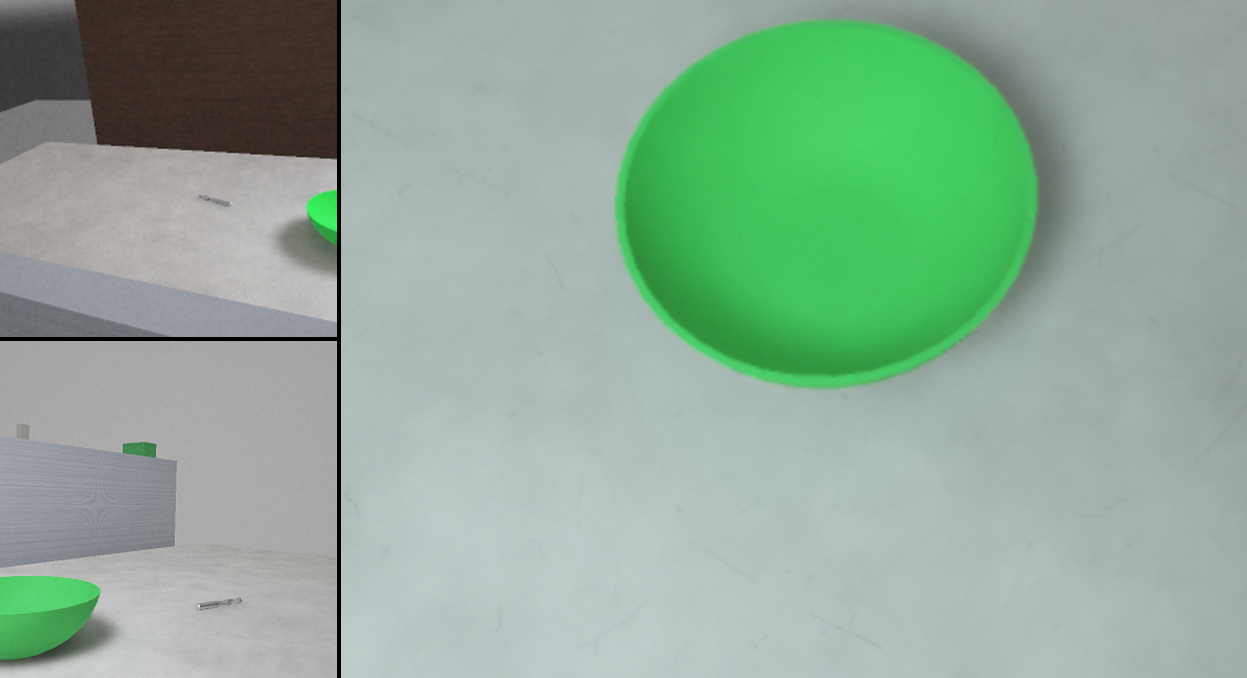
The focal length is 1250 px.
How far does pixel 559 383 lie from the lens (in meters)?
0.45

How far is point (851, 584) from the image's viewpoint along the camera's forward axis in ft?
1.33

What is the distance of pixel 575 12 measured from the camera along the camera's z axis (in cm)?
51.7

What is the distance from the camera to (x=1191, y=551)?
400 mm

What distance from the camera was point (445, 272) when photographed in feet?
1.55

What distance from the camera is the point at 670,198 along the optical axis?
448mm

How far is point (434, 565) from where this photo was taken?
42.4 cm
